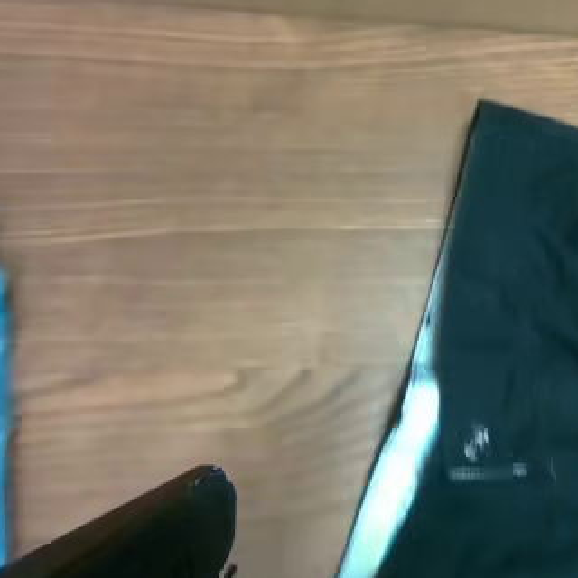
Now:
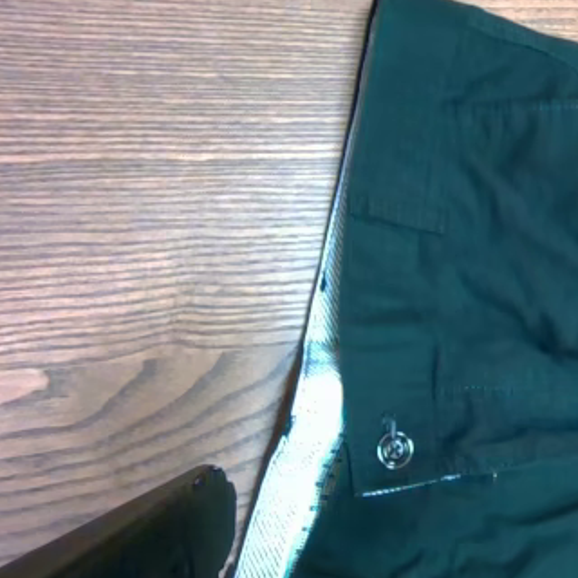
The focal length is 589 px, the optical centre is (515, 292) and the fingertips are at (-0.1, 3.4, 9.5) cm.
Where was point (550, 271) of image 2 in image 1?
out of view
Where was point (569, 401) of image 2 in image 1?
out of view
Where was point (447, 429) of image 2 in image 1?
[517, 435]
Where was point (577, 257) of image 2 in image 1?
out of view
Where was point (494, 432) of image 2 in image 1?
[554, 440]
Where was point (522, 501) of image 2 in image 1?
[576, 500]
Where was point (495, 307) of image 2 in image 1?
[558, 343]
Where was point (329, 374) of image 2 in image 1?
[430, 388]
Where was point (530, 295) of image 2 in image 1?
out of view
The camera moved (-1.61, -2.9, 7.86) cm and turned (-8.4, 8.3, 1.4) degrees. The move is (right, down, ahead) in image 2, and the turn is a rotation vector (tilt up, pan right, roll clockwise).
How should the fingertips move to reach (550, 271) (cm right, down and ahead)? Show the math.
Same point in image 1: out of view, so can't triangulate
Estimated depth ≈ 28.9 cm
Right of the camera = (x - centre x) * depth / focal length = (550 - 515) * 28.9 / 589 = 1.7 cm
Down from the camera = (y - centre y) * depth / focal length = (271 - 292) * 28.9 / 589 = -1.0 cm
From the fingertips = (right, down, depth) - fingertips = (1.7, -1.0, 28.9) - (-0.1, 3.4, 9.5) = (1.8, -4.4, 19.4) cm
Between the fingers? no
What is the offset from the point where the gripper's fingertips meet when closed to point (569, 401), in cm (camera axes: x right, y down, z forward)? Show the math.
Same point in image 1: out of view, so can't triangulate
Estimated depth ≈ 28.7 cm
Right of the camera = (x - centre x) * depth / focal length = (569 - 515) * 28.7 / 589 = 2.6 cm
Down from the camera = (y - centre y) * depth / focal length = (401 - 292) * 28.7 / 589 = 5.3 cm
From the fingertips = (right, down, depth) - fingertips = (2.6, 5.3, 28.7) - (-0.1, 3.4, 9.5) = (2.7, 1.9, 19.2) cm
Between the fingers? no
